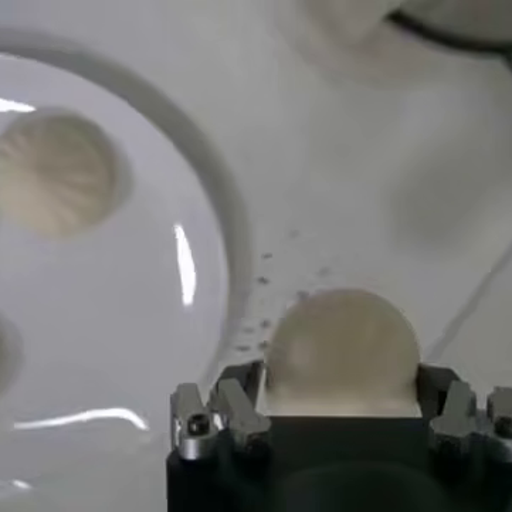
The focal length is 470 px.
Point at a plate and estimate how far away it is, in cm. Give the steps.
Position in the image: (102, 304)
Opposite edges: (41, 63), (41, 475)
Apparent span = 475 - 63 = 412 px
Actual span ~ 32.0 cm
Distance from the camera = focal length * actual span / apparent span = 470 * 32.0 / 412 = 36.5 cm
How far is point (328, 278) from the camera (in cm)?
43.3
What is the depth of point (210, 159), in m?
0.380
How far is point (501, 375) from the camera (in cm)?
51.7
